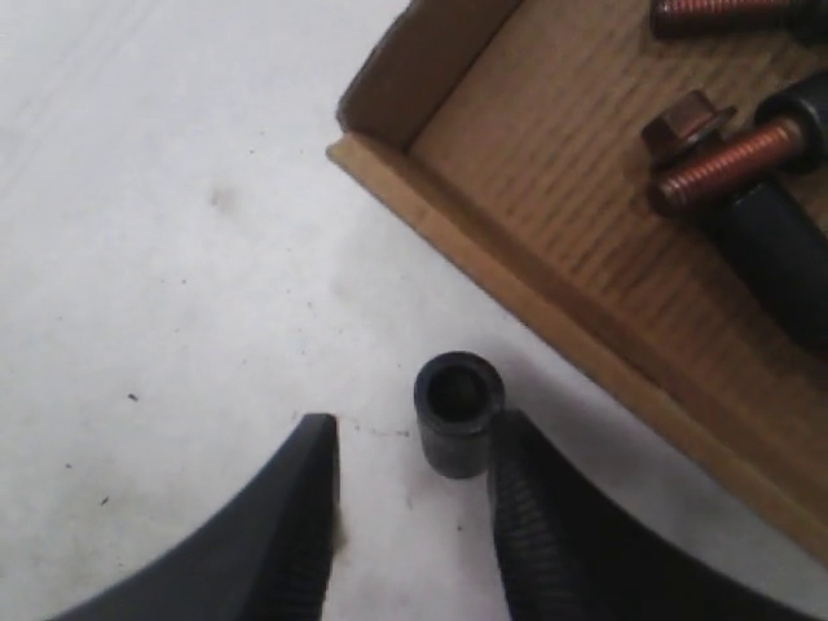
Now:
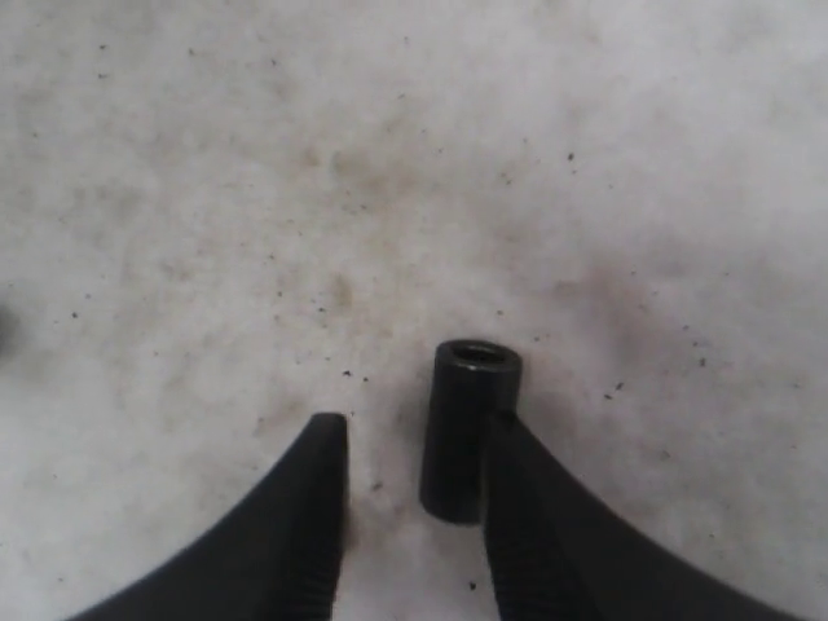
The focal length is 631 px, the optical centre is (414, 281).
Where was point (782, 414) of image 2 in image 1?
out of view
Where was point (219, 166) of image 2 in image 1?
out of view
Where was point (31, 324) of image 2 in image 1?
out of view
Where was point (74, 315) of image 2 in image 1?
out of view
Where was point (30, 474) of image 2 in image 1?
out of view
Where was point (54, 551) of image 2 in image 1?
out of view
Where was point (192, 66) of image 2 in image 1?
out of view
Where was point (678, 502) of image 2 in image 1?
out of view
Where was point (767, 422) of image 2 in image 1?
out of view
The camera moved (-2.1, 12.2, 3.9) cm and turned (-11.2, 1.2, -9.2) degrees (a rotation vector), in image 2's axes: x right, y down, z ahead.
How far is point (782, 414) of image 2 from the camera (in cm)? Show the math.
Match in image 1: out of view, so can't triangulate
Estimated depth: about 13.3 cm
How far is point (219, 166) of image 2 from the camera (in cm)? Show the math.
Match in image 1: out of view, so can't triangulate
Estimated depth: about 13.9 cm
